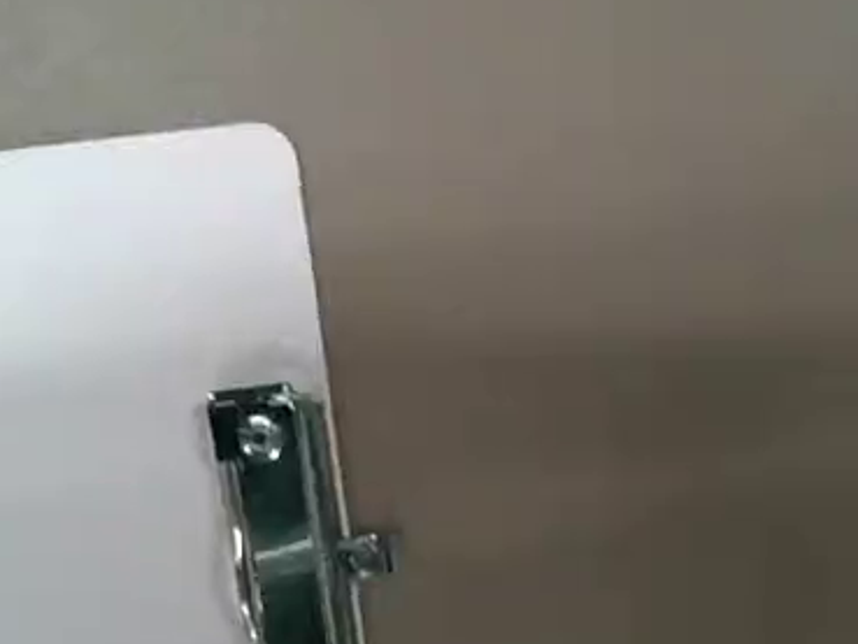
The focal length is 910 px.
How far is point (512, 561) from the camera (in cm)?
24.4
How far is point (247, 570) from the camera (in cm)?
23.1
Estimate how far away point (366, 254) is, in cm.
22.2
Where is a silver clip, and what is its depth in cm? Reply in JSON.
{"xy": [296, 559], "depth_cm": 23.0}
